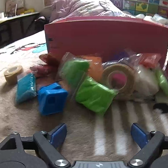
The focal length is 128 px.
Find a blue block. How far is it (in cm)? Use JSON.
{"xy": [52, 98], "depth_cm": 16.1}
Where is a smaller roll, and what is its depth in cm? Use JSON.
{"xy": [13, 72], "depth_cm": 22.2}
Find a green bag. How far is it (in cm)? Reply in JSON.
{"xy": [95, 98], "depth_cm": 17.2}
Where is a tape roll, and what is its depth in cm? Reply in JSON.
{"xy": [121, 79], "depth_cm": 18.3}
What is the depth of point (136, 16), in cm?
129.5
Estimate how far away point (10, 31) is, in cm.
157.6
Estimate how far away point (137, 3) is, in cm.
139.5
